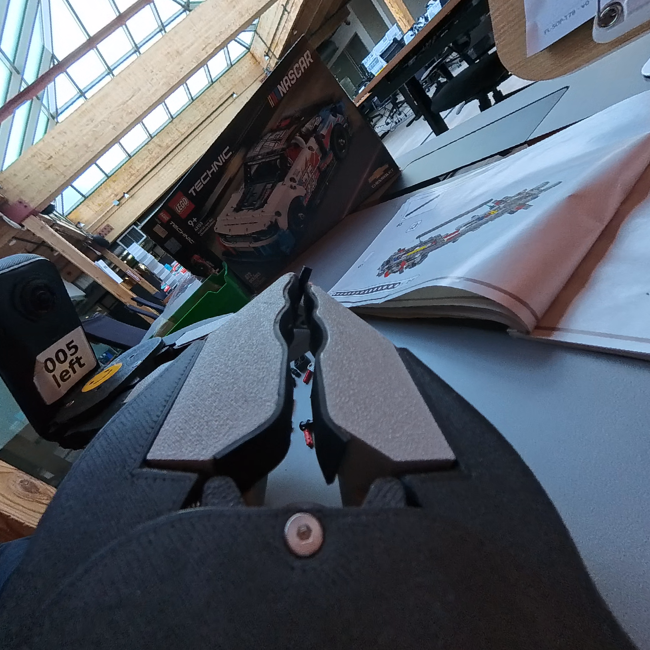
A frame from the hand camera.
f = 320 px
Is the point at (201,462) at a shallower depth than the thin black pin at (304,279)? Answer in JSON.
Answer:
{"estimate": true}
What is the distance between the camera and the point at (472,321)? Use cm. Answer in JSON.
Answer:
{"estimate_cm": 21}
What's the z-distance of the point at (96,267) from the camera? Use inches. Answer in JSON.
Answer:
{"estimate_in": 178}
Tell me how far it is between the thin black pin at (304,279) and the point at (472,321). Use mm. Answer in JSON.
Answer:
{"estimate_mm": 130}
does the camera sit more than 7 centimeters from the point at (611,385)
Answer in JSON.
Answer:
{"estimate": true}
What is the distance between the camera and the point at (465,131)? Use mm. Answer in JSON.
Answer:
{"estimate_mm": 489}
